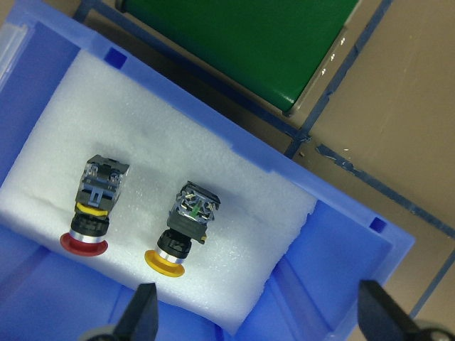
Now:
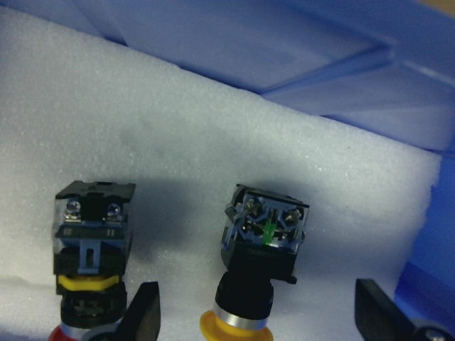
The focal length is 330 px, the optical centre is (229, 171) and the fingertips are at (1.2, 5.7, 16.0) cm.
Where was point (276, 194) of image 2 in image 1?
[207, 192]
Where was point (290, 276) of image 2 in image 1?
[201, 239]
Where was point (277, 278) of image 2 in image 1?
[194, 238]
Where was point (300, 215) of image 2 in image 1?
[214, 207]
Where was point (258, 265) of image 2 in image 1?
[184, 228]
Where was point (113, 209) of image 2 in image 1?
[114, 176]
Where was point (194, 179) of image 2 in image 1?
[164, 171]
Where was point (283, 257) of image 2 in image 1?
[199, 227]
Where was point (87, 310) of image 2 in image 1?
[86, 225]
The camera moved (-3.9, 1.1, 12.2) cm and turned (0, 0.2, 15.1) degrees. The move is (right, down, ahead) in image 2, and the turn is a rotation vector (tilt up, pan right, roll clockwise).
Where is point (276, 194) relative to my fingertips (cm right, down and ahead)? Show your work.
Same point in image 1: (207, 192)
Lens distortion: small
Without the rotation = (207, 192) rotated by (0, -0.2, -15.1) degrees = (212, 197)
Shift in x = 212 - 276 = -64 px
Pixels from centre = 212 - 229 = -17 px
Depth = (focal length · move right - pixels from centre · move ahead) / shift = (330 · (-3.9) - (-17) · 12.2) / (-64) = (-1287 - (-207.4)) / (-64) = -1079.6 / (-64) = 16.9 cm
Right of the camera = (x - centre x) · depth / focal length = (276 - 229) · 16.9 / 330 = 2.4 cm
Down from the camera = (y - centre y) · depth / focal length = (194 - 171) · 16.9 / 330 = 1.2 cm
From the fingertips = (right, down, depth) - fingertips = (2.4, 1.2, 16.9) - (1.2, 5.7, 16.0) = (1.2, -4.5, 0.9) cm
Between the fingers? no
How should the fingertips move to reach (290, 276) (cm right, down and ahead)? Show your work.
Same point in image 1: (201, 239)
Lens distortion: small
Without the rotation = (201, 239) rotated by (0, -0.2, -15.1) degrees = (219, 244)
Shift in x = 219 - 290 = -71 px
Pixels from centre = 219 - 229 = -10 px
Depth = (focal length · move right - pixels from centre · move ahead) / shift = (330 · (-3.9) - (-10) · 12.2) / (-71) = (-1287 - (-122)) / (-71) = -1165 / (-71) = 16.4 cm
Right of the camera = (x - centre x) · depth / focal length = (290 - 229) · 16.4 / 330 = 3.0 cm
Down from the camera = (y - centre y) · depth / focal length = (276 - 171) · 16.4 / 330 = 5.2 cm
From the fingertips = (right, down, depth) - fingertips = (3.0, 5.2, 16.4) - (1.2, 5.7, 16.0) = (1.8, -0.5, 0.4) cm
Between the fingers? maybe
